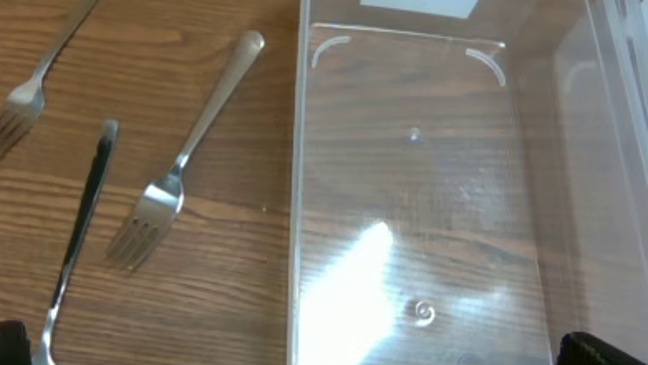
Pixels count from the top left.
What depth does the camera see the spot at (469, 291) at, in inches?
About 13.7 in.
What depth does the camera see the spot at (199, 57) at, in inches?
About 14.7 in.
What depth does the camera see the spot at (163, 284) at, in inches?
About 12.4 in.
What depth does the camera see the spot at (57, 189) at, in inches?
About 12.8 in.
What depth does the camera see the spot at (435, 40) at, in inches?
About 16.2 in.
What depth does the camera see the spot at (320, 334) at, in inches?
About 12.7 in.
